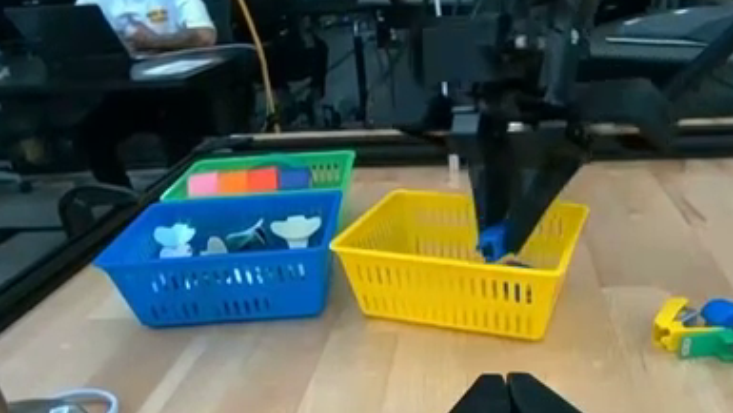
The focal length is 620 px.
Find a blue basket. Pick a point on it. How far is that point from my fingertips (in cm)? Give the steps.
Where the fingertips would meet: pixel (500, 401), depth: about 11.0 cm
Blue basket: pixel (261, 284), depth: about 40.9 cm
Forward = object depth - fingertip depth = 40.9 - 11.0 = 29.9 cm
Right of the fingertips: about -13.0 cm
Down from the fingertips: about -2.5 cm
Distance = sqrt(forward^2 + right^2 + down^2) = sqrt(29.9^2 + (-13.0)^2 + (-2.5)^2) = 32.7 cm
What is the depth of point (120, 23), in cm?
209.8
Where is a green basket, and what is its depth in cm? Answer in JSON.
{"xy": [330, 164], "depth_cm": 58.7}
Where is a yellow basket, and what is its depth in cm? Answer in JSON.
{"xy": [423, 278], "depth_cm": 37.8}
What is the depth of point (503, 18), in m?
0.345
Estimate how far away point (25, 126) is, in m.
2.293
